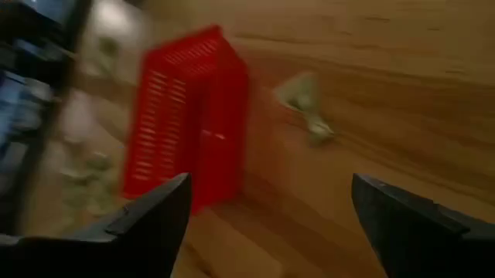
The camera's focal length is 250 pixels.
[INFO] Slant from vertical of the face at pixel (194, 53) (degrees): 10
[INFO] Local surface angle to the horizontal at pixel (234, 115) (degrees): 79
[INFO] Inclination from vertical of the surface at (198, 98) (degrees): 86
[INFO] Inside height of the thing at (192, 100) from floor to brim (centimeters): 5.4
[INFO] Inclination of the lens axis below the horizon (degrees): 53
